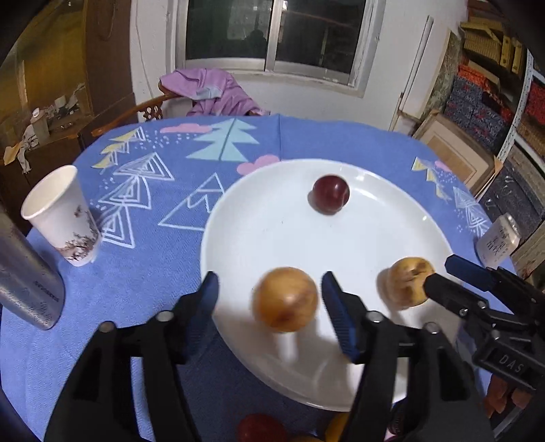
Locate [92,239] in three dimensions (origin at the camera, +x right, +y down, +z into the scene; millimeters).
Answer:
(-175, 15, 152)

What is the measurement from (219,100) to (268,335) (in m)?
0.869

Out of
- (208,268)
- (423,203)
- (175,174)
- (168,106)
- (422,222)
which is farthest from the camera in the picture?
(168,106)

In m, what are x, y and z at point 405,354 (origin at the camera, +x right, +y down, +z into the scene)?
(0.055, 0.052, 0.058)

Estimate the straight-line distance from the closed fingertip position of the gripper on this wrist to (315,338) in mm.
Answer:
60

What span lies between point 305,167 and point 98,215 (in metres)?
0.257

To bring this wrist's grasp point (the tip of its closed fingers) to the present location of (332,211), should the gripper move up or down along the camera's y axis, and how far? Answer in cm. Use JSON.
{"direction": "up", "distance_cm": 4.8}

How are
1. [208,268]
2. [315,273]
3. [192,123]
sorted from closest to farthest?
[208,268], [315,273], [192,123]

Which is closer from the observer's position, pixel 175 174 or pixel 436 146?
pixel 175 174

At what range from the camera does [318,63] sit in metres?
0.977

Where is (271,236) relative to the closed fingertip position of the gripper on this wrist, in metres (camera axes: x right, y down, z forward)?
(0.003, -0.024, 0.064)

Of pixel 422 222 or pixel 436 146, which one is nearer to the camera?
pixel 422 222

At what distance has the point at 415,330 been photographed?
0.211 feet

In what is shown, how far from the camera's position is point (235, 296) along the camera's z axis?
142 millimetres

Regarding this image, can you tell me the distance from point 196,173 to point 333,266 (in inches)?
7.65

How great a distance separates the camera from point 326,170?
24.0 centimetres

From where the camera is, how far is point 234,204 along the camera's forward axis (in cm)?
18.3

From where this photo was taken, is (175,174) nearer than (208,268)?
No

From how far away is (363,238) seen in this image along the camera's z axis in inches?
8.14

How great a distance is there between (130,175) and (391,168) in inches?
16.82

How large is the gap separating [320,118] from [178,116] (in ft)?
2.724

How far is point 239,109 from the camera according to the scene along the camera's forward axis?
0.702 metres

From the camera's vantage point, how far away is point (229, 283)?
145mm

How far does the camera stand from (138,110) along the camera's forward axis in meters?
0.674

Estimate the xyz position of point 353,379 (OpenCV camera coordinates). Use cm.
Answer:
(6.0, 11.0, 10.8)

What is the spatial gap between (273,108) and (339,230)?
1.100m

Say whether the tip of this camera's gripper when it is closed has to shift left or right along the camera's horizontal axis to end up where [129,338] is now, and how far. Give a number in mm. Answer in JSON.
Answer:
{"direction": "left", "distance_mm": 56}
